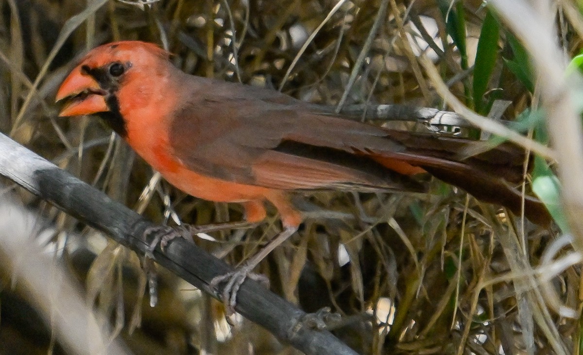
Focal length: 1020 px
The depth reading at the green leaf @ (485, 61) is 16.7in.
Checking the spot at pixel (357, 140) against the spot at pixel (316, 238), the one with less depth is the spot at pixel (357, 140).
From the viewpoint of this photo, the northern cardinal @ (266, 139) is 18.2in away.
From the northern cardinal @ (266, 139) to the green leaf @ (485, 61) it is 4.1in.
